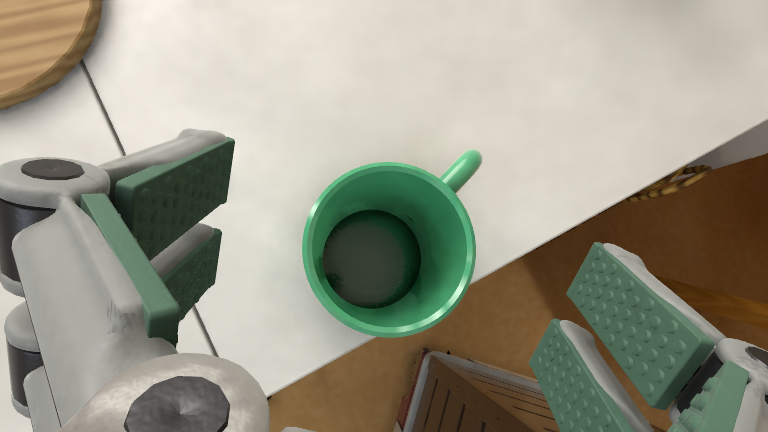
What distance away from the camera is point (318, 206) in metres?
0.166

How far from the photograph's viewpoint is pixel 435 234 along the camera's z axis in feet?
0.707

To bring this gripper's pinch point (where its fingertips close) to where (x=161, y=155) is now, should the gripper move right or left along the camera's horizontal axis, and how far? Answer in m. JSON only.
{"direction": "left", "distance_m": 0.053}

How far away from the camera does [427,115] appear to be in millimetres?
277

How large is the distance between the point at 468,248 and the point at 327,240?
0.345ft

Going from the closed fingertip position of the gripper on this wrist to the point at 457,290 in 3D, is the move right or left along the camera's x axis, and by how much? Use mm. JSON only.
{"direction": "right", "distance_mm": 27}

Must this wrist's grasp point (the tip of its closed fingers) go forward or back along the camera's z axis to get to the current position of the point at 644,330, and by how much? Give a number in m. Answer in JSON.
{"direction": "back", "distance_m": 0.033}

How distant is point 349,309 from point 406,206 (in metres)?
0.067

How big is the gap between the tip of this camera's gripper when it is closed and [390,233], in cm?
12.6

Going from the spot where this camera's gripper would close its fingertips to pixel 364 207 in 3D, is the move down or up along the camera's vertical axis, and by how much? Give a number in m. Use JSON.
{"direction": "up", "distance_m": 0.020}

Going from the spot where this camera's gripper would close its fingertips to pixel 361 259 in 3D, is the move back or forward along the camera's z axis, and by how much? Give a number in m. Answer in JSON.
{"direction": "forward", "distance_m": 0.121}

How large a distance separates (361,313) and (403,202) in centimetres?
6.4

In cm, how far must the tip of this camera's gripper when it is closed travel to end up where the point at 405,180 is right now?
6.5

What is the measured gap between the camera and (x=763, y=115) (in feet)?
1.023

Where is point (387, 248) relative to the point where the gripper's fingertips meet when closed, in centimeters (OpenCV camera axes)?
(-0.2, 0.6, 12.4)

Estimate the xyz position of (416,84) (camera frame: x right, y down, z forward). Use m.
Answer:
(0.023, -0.092, 0.280)

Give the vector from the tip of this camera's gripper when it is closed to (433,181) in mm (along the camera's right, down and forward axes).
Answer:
(17, -30, 46)

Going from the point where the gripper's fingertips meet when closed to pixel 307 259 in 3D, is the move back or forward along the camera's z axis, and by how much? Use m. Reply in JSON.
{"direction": "forward", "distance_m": 0.033}

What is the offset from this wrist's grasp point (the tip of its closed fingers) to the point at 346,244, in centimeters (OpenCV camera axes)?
(-2.8, 0.3, 12.2)

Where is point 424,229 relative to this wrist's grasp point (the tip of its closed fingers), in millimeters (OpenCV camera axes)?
(19, -7, 103)
